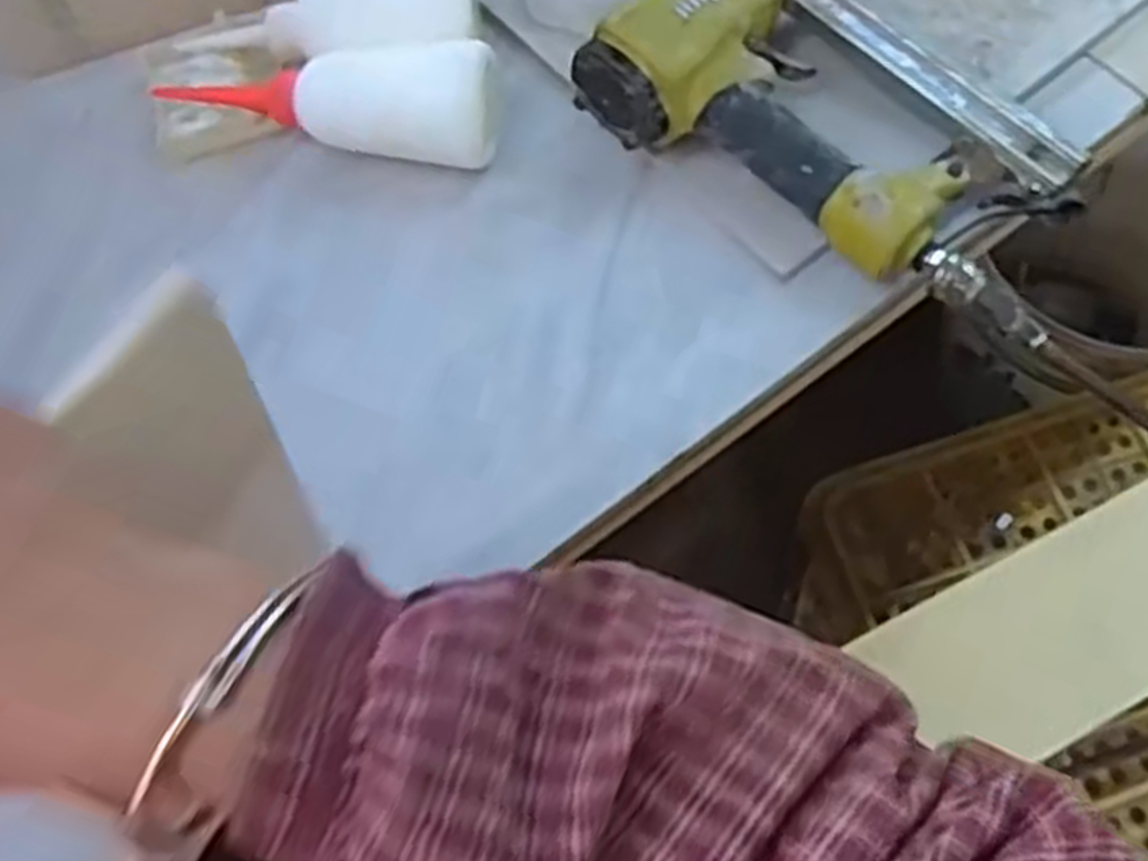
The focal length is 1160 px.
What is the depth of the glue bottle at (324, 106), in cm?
61.0
